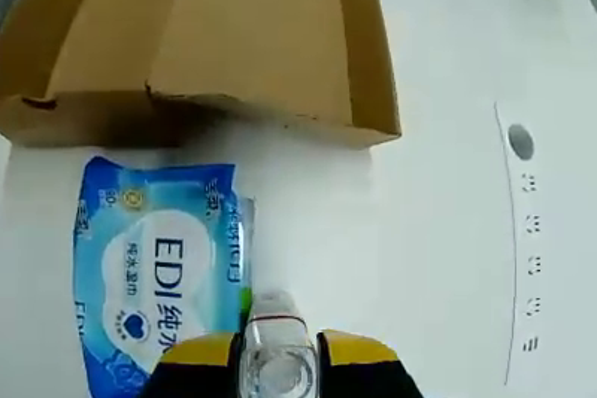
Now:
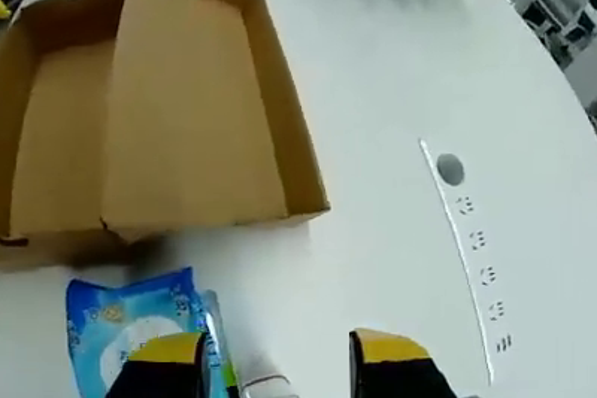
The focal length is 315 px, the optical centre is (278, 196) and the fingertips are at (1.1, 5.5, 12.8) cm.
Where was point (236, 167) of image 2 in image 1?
[306, 67]
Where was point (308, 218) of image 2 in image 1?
[373, 143]
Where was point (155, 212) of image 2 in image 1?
[209, 85]
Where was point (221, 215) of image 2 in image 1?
[282, 101]
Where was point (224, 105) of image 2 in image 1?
[303, 9]
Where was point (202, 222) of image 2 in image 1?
[258, 111]
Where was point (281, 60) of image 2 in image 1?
out of view
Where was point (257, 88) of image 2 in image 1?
[339, 6]
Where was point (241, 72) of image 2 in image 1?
out of view
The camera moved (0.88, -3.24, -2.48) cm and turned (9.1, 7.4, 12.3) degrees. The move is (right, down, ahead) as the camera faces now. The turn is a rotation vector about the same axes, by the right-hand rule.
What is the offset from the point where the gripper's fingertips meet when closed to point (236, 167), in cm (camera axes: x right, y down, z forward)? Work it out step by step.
Match in image 1: (306, 67)
Lens distortion: too large to triangulate
Estimated depth ~ 25.0 cm
Right of the camera = (x - centre x) * depth / focal length = (236 - 278) * 25.0 / 315 = -3.3 cm
Down from the camera = (y - centre y) * depth / focal length = (167 - 196) * 25.0 / 315 = -2.3 cm
From the fingertips = (right, down, depth) - fingertips = (-3.3, -2.3, 25.0) - (1.1, 5.5, 12.8) = (-4.4, -7.8, 12.2) cm
Is that point where the fingertips would close? no
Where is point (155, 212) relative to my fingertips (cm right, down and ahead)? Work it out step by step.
Match in image 1: (209, 85)
Lens distortion: too large to triangulate
Estimated depth ~ 18.8 cm
Right of the camera ~ -7.8 cm
Down from the camera ~ 1.0 cm
From the fingertips = (right, down, depth) - fingertips = (-7.8, 1.0, 18.8) - (1.1, 5.5, 12.8) = (-8.9, -4.5, 6.0) cm
Is that point where the fingertips would close? no
